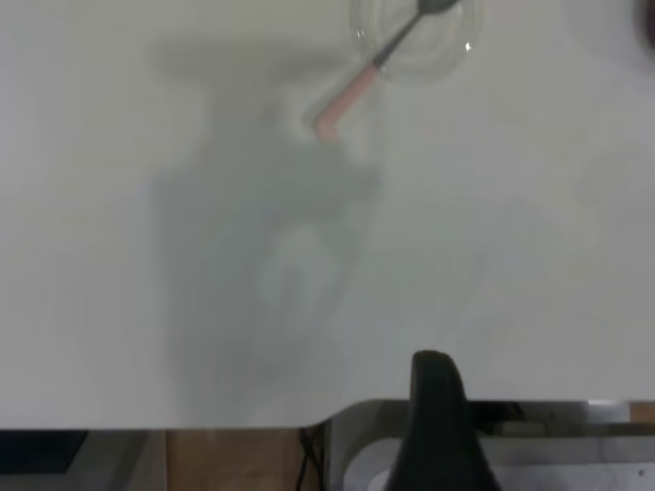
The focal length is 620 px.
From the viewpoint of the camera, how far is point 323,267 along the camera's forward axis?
48.4 cm

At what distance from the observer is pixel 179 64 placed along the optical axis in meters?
0.442

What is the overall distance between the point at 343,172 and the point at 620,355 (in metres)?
0.276

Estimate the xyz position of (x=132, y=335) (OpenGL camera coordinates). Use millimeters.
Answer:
(-154, -63, -482)

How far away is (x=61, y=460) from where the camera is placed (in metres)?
0.964

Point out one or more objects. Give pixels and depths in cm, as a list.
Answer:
- spoon (353, 87): 45.5 cm

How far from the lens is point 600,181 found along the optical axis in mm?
486

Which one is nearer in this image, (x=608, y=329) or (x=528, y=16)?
(x=528, y=16)

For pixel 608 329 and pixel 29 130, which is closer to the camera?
pixel 29 130

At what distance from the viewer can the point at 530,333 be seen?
51.0 cm

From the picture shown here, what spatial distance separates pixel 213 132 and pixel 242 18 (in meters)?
0.081

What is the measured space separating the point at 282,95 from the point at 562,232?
0.787 ft

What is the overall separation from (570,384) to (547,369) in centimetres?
2.5

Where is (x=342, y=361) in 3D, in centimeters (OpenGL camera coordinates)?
(0.6, -8.7, -50.2)

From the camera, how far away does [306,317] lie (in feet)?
1.612

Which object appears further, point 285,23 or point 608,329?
point 608,329

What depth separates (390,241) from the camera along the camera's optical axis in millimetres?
484

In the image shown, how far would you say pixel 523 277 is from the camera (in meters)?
0.499
